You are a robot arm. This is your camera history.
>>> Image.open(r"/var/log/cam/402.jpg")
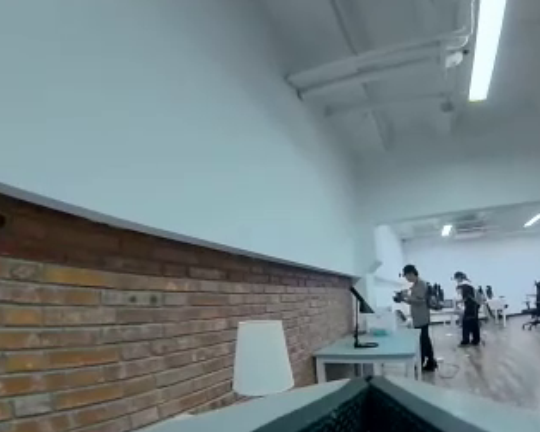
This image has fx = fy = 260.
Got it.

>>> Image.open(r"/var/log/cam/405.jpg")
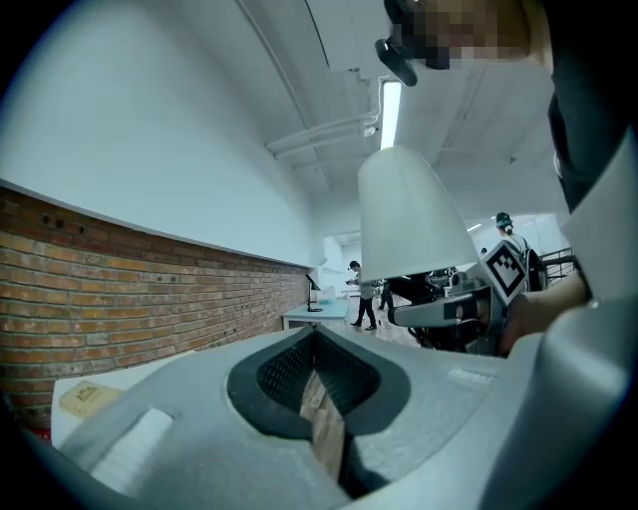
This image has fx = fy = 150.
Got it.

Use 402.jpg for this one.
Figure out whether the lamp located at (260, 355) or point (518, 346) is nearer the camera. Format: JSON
{"estimate": "lamp located at (260, 355)"}

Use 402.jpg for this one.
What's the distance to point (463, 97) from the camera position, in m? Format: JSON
{"estimate_m": 1.91}

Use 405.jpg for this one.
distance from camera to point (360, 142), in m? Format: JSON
{"estimate_m": 1.90}

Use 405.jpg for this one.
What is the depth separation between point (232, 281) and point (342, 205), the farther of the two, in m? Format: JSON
{"estimate_m": 1.91}

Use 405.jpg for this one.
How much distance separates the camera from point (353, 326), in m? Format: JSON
{"estimate_m": 3.18}

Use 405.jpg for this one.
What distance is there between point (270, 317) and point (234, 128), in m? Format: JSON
{"estimate_m": 1.93}

